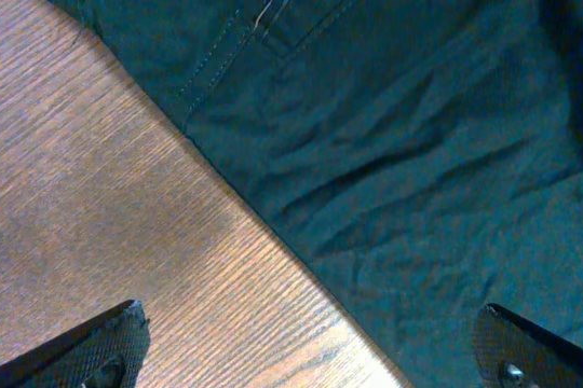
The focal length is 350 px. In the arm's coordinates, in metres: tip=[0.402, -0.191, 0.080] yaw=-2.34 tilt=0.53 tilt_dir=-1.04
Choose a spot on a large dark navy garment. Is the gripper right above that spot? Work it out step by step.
Large dark navy garment: at (426, 129)
Spot straight below the gripper: (283, 272)
Gap right in the image ≈ 0.084 m
Gap up in the image ≈ 0.081 m
Image right, in the arm's axes = (cos(yaw), sin(yaw)) = (cos(-2.34), sin(-2.34)) = (-0.696, -0.718)
Image up, in the arm's axes = (-sin(yaw), cos(yaw)) = (0.718, -0.696)
Move = gap right × image right + gap up × image up = 0.084 × (-0.696, -0.718) + 0.081 × (0.718, -0.696) = (0.000, -0.117) m
Goal = tip + move = (0.402, -0.191) + (0.000, -0.117) = (0.402, -0.308) m
Length of the move = √(0.000² + (-0.117)²) = 0.117 m
Lined up (within 0.02 m)? 0.117 ≥ 0.02, so no
